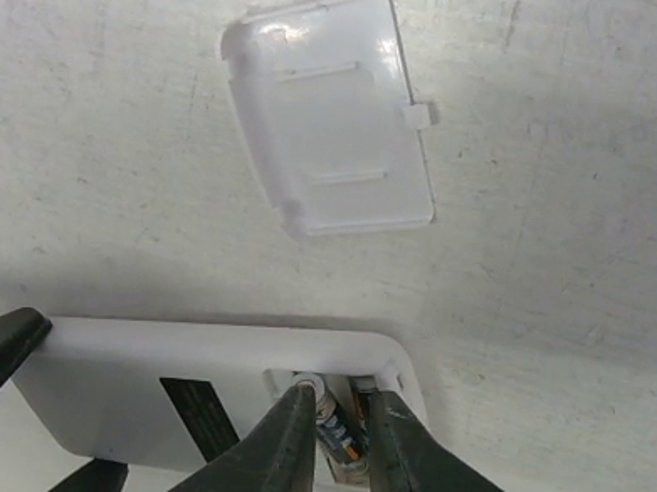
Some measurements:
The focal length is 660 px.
**Is the gripper going to be short of the detached cover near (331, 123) even after moving 25 mm in the direction it points?**
yep

